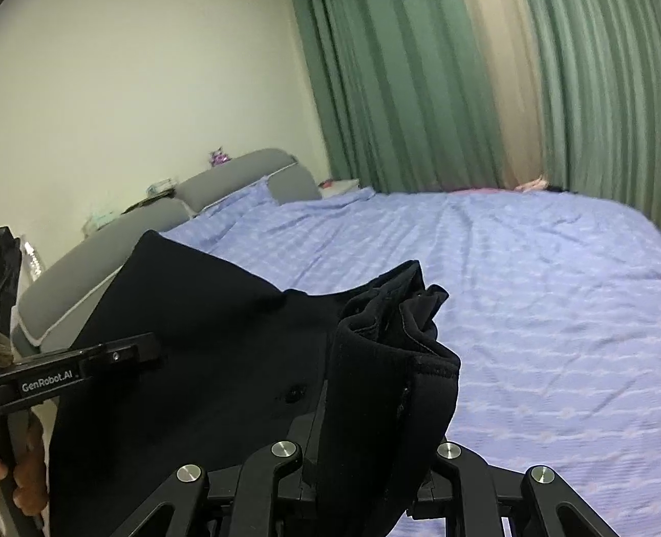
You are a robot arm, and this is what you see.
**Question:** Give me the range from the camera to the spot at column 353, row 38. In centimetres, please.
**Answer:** I'd estimate 189cm.

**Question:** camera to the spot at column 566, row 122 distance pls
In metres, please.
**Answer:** I'd estimate 1.54m.

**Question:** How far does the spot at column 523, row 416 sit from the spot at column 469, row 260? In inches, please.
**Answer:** About 21in apart.

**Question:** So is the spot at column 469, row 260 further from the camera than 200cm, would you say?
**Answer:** No.

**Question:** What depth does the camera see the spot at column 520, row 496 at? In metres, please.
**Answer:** It's roughly 0.05m from the lens.

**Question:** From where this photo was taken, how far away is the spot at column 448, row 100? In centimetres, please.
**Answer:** The camera is 191cm from the spot at column 448, row 100.

